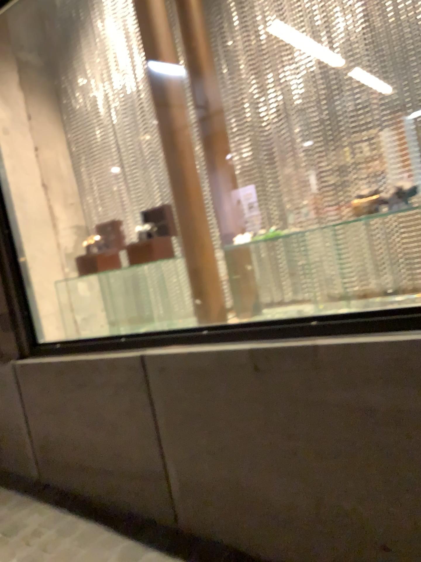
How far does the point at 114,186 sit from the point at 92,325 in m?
0.77

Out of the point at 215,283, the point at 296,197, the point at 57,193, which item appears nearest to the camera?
the point at 215,283

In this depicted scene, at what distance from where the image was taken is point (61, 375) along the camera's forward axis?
79.6 inches

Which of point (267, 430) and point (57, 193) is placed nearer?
point (267, 430)

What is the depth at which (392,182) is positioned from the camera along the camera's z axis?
1755mm

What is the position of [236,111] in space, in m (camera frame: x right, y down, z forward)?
(0.12, -0.70, 2.05)

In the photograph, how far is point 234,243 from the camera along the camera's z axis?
1.90m

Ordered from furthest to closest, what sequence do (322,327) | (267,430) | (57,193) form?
(57,193), (267,430), (322,327)

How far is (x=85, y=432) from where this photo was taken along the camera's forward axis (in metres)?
2.00

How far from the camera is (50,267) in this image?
2.37 m

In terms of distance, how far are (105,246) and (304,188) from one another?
1005 millimetres

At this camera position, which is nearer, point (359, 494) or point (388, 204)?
point (359, 494)

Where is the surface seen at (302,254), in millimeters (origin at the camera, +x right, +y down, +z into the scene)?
(393, -85, 1997)

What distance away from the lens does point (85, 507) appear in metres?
1.95

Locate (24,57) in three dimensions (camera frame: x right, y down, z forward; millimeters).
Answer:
(-945, -1109, 2412)

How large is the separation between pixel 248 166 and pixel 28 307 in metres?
1.21

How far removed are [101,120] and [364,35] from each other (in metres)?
1.37

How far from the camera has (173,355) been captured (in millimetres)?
1662

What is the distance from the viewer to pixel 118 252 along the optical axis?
7.58 feet

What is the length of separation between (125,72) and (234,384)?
1.66m

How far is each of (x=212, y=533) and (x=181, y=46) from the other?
5.92 feet

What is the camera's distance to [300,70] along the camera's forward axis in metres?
1.89

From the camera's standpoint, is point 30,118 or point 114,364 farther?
point 30,118
